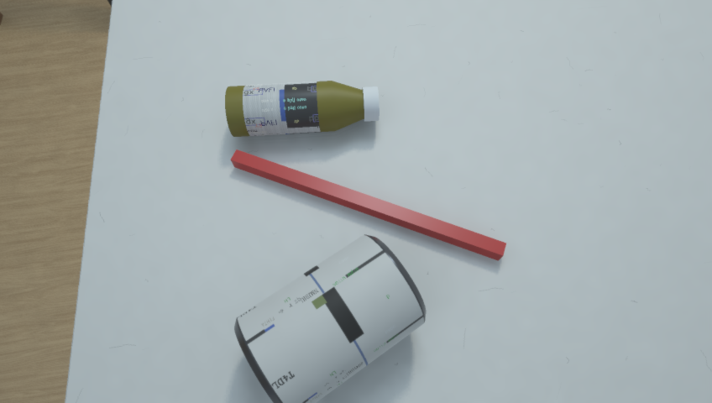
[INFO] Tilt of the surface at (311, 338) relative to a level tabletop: 13 deg
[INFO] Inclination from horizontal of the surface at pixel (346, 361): 53 deg
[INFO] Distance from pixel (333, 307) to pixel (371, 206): 11.5 cm
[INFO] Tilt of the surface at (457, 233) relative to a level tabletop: 1 deg
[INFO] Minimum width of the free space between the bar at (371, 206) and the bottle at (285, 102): 1.3 cm
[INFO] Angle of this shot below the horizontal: 65 deg
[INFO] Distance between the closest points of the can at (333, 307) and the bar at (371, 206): 3.6 cm
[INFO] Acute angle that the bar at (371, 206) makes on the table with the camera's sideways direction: 21 deg
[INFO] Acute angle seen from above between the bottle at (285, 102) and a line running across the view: 3 deg
